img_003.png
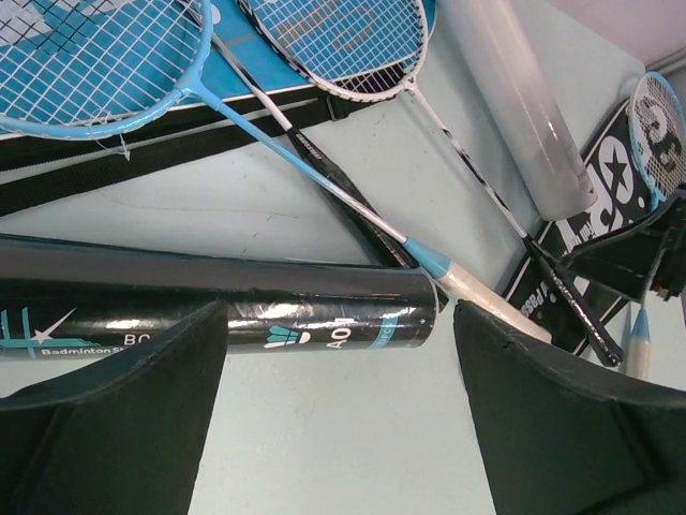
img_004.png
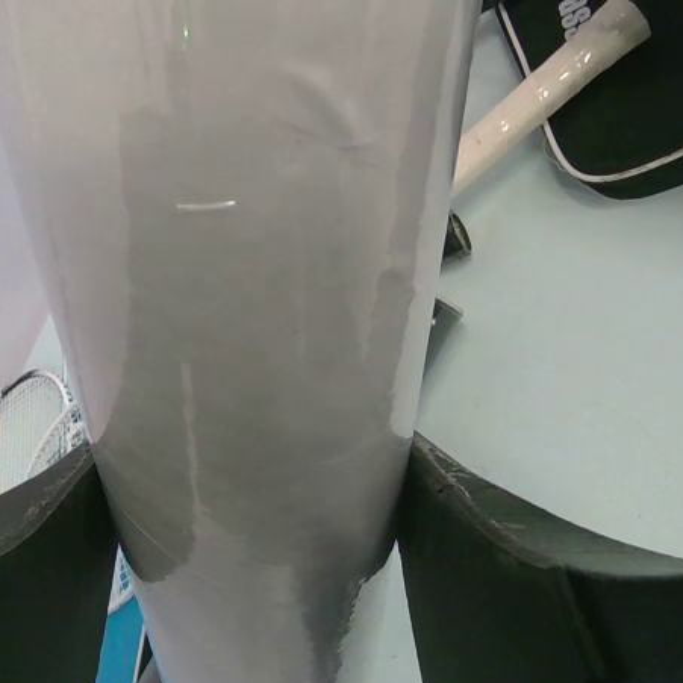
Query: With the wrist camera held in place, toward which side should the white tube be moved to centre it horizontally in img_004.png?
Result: Right
